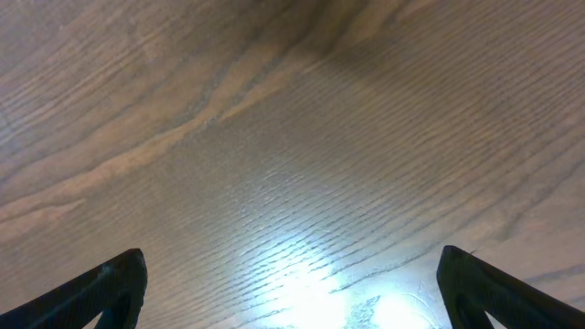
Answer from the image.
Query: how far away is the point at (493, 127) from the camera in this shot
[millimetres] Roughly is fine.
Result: 210 millimetres
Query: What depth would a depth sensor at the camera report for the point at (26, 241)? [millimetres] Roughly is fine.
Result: 268 millimetres
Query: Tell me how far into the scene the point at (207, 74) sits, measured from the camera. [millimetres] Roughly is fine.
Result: 231 millimetres
